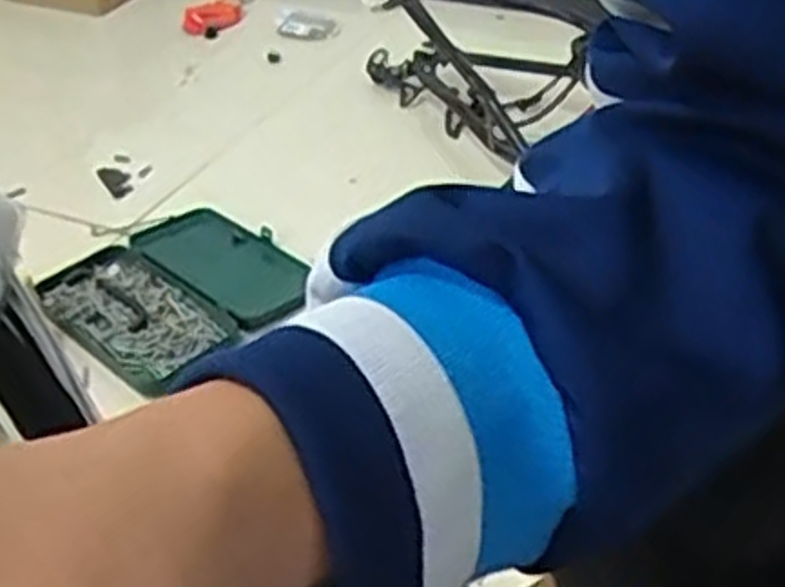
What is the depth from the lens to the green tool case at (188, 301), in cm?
120.9
